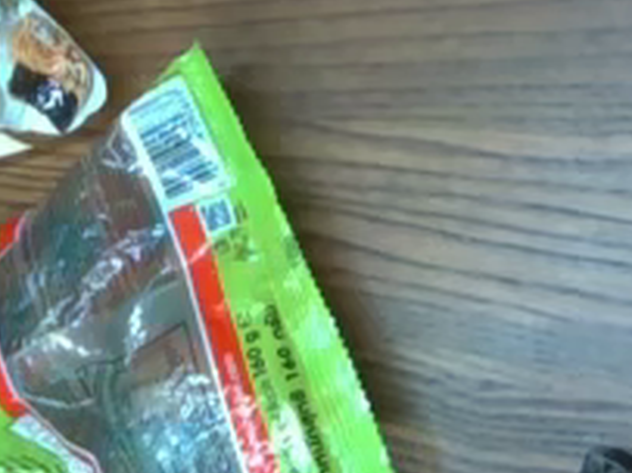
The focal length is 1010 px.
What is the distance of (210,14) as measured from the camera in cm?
35.6

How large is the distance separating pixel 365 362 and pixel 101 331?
8.2 cm

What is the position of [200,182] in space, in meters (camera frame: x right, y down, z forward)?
(-0.036, -0.017, 0.315)

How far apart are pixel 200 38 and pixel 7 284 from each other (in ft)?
0.363

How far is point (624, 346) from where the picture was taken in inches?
12.09

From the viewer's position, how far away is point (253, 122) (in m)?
0.346

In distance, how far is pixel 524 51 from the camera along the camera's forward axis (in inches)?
12.71

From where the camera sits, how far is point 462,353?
32.0cm

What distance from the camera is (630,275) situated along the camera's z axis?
0.309 meters

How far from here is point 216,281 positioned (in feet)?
1.008

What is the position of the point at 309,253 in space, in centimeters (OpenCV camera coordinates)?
(-0.3, 0.5, 33.6)

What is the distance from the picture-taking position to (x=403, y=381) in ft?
1.061

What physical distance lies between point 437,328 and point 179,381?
79 mm

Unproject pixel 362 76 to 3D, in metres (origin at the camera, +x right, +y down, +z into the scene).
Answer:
(0.014, -0.052, 0.337)

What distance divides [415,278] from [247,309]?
5.5cm

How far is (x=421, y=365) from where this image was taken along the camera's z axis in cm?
32.3

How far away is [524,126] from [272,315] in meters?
0.095

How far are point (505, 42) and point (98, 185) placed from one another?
134mm
